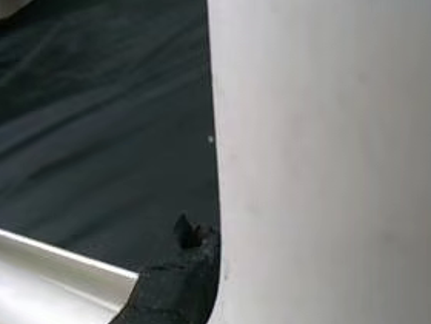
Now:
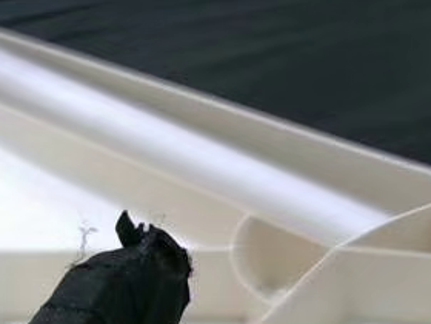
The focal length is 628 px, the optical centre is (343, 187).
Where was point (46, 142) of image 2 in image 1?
out of view
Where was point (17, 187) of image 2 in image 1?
out of view
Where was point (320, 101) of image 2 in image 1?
hidden
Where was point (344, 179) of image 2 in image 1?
out of view
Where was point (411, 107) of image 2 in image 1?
out of view
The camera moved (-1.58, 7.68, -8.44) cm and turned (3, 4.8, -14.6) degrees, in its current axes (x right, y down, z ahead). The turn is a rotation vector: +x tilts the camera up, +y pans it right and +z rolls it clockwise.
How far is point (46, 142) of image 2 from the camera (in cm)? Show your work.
In image 1: out of view, so can't triangulate
Depth by eye ≈ 32.4 cm
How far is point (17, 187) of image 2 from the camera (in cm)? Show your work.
In image 1: out of view, so can't triangulate
Depth by eye ≈ 30.4 cm
